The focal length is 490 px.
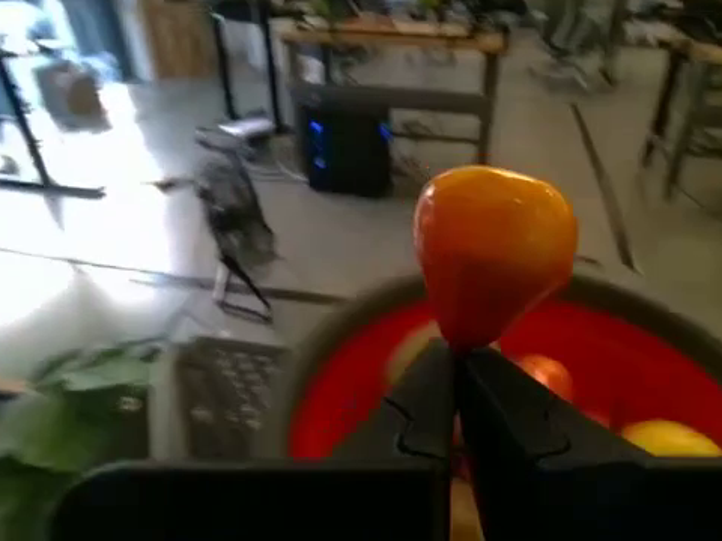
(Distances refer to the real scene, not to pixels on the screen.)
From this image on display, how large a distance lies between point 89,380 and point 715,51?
130.35 inches

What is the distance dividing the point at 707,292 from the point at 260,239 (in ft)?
6.89

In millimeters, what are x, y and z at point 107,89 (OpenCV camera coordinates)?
(-2600, -1874, 5289)

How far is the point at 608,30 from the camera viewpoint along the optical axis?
4.32 m

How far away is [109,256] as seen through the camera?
8.190 ft

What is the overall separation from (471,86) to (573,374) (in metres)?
3.15

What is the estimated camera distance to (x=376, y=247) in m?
2.52

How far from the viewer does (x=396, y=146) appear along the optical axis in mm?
3480

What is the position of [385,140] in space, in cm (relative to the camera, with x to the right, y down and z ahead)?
(15.5, -78.1, 291.6)

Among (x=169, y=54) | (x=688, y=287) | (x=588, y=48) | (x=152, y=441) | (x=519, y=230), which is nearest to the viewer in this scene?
(x=519, y=230)

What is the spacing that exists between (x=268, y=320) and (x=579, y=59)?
4.20m

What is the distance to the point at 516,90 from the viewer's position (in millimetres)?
5178

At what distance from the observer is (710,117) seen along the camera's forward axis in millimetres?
2820

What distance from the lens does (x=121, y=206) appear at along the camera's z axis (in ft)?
9.74

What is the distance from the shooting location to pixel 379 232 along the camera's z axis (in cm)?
266.7

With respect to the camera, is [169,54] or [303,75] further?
[169,54]

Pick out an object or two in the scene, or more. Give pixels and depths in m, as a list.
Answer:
- orange fruit (495, 259): 0.087 m

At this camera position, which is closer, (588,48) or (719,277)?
(719,277)
